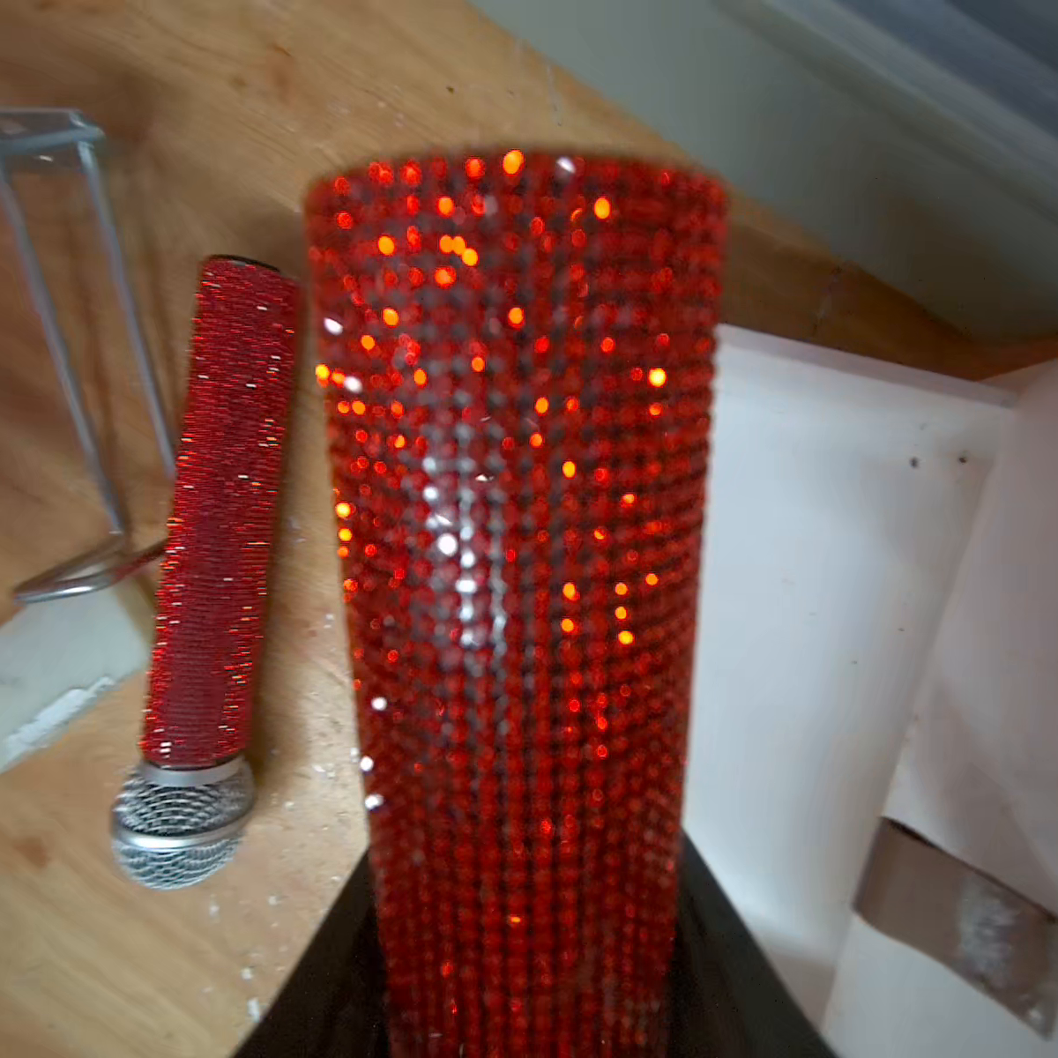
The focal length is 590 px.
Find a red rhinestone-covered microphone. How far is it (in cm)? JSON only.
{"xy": [516, 280], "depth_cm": 5.3}
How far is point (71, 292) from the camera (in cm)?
27.0
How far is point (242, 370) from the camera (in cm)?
23.6
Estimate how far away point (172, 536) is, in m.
0.238
